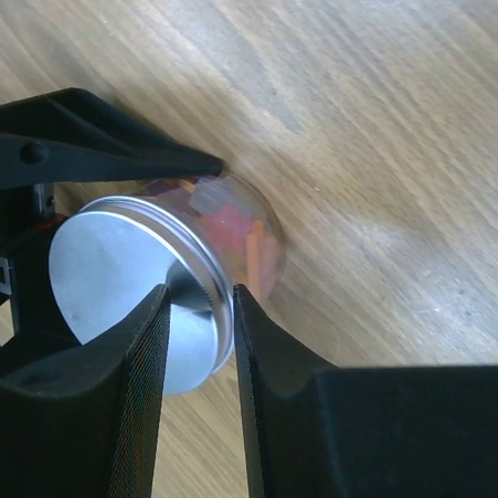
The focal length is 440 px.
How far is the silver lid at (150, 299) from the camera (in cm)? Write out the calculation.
Actual size ≈ 7.8 cm
Endpoints: (70, 219), (218, 368)
Apparent size = √((218 − 70)² + (368 − 219)²) = 210 px
Depth = focal length × actual size ÷ apparent size = 440 × 7.8 ÷ 210 = 16.3 cm
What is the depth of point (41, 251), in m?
0.213
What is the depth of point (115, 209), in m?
0.154
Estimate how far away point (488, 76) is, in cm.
14.2
